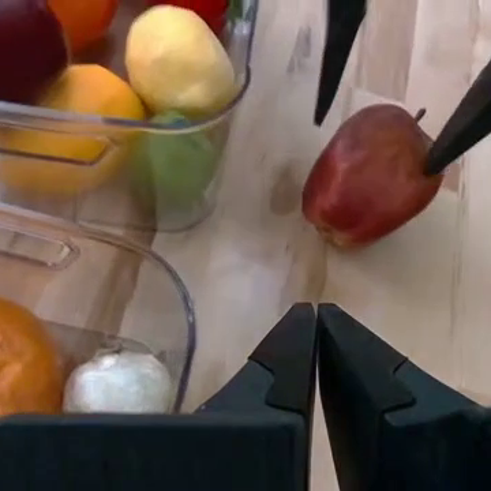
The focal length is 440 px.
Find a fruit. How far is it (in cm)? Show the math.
Position in the image: (367, 191)
Endpoints: (306, 218), (427, 137)
Span in pixels = √((427 − 306)² + (218 − 137)²) = 146 px
Actual span ≈ 7.5 cm
Depth = focal length × actual span ÷ span in pixels = 440 × 7.5 ÷ 146 = 22.6 cm
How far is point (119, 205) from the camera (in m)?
0.250
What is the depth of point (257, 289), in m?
0.248
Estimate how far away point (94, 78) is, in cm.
21.5
